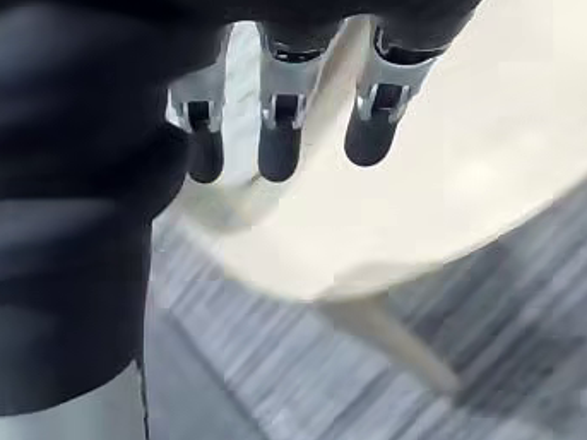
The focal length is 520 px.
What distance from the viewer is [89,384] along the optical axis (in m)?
0.061

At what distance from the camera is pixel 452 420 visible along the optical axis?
600mm

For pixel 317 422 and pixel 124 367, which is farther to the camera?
pixel 317 422

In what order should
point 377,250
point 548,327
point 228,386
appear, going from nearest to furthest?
1. point 377,250
2. point 548,327
3. point 228,386

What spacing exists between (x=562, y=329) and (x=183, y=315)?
497 mm

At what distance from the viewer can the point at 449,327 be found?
635mm

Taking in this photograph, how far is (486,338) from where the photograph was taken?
61.5 cm

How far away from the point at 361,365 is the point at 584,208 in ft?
0.979

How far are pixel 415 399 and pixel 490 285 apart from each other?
0.158 m

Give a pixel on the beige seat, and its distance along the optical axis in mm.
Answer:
(565, 67), 239 mm

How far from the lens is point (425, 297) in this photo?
0.657 meters

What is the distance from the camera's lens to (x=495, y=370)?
601 millimetres

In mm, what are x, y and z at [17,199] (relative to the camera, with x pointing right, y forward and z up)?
(-27, 48, 2)

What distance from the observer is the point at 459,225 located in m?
0.232

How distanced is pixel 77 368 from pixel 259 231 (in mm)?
211

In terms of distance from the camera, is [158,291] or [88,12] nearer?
[88,12]

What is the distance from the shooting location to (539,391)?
57.8 cm

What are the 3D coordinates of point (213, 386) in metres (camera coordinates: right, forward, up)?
(-0.114, 0.719, -0.239)
